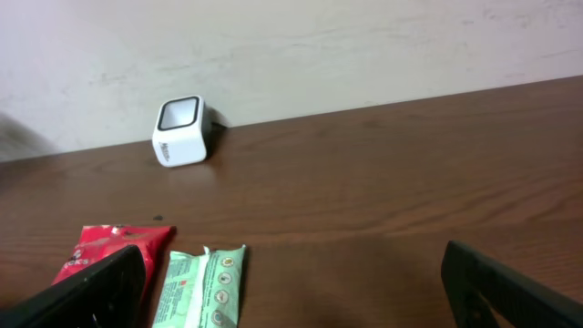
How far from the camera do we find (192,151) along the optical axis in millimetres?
506

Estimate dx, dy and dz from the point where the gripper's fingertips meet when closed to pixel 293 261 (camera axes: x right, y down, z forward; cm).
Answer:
(0.5, 6.6, 20.7)

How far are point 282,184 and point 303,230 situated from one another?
0.10 meters

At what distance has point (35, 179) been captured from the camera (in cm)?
58.8

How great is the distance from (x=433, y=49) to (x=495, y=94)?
0.14 m

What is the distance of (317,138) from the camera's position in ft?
1.71

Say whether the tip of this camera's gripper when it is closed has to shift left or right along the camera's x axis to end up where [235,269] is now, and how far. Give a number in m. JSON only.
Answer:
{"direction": "left", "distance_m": 0.051}

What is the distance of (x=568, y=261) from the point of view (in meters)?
0.25

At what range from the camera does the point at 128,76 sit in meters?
0.58

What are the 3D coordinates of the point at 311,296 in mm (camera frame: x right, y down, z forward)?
(21, 120, 265)

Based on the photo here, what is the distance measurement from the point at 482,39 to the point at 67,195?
777 millimetres

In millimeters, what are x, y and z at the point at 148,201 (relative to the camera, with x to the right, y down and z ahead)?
(-212, 59, 444)

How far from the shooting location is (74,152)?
0.68 metres

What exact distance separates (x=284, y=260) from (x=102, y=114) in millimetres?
553

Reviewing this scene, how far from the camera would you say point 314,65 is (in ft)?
1.82

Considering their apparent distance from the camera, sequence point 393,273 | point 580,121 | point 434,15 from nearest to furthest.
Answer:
point 393,273, point 580,121, point 434,15

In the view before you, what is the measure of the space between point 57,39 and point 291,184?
0.53m

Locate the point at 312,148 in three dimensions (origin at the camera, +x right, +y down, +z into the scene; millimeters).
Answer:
(40, -23, 489)

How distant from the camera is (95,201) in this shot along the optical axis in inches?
18.61

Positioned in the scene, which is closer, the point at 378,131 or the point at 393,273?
the point at 393,273

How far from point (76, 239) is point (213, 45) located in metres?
0.38

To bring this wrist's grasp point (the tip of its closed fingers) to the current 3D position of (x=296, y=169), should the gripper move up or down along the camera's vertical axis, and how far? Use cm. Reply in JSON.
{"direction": "up", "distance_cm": 2.5}

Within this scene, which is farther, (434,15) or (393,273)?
(434,15)

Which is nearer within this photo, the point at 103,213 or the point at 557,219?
the point at 557,219

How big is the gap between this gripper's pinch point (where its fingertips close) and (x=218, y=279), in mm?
196

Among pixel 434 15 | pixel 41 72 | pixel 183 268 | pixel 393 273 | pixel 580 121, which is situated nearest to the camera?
pixel 393 273

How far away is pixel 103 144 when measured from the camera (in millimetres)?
672
